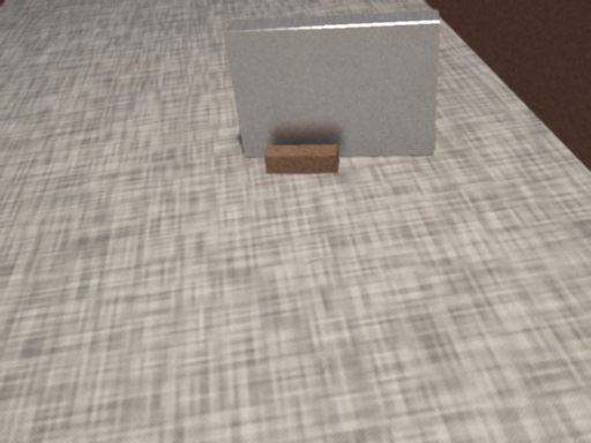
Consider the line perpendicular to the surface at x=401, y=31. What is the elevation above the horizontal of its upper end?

0°.

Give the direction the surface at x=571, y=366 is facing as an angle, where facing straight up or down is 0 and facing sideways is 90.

0°.

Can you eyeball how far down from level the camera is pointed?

37°.

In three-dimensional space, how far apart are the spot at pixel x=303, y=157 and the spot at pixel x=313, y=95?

46 millimetres.

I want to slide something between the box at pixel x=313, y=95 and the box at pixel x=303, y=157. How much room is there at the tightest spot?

8 millimetres.

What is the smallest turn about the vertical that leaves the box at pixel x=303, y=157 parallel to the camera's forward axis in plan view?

78°.

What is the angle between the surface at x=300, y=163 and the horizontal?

90°.

